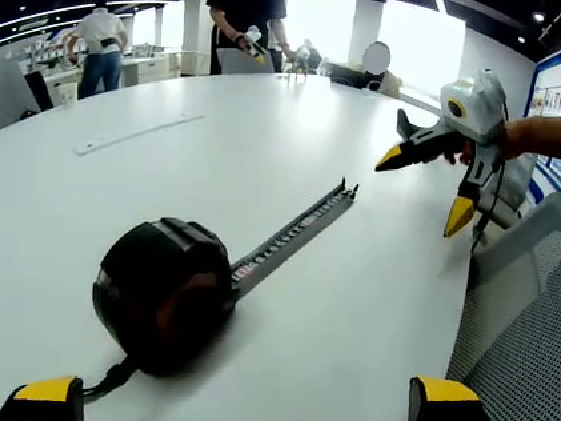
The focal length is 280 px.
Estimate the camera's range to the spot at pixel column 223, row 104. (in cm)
Approximately 73.8cm.
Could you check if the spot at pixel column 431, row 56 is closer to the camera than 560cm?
Yep.
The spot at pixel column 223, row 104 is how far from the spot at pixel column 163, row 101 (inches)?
Approximately 6.9in.
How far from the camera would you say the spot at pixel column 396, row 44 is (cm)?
Approximately 406.1cm.
